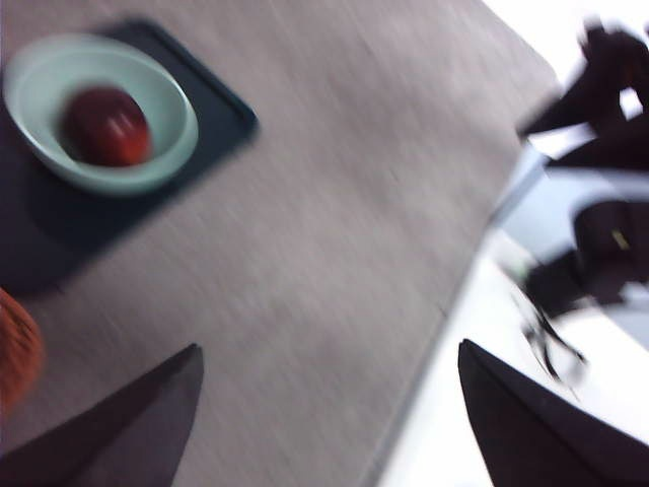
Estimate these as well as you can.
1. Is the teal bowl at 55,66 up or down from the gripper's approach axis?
up
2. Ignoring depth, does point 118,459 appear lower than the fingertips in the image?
yes
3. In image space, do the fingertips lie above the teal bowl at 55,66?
no
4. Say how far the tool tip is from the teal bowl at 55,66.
about 34.9 centimeters
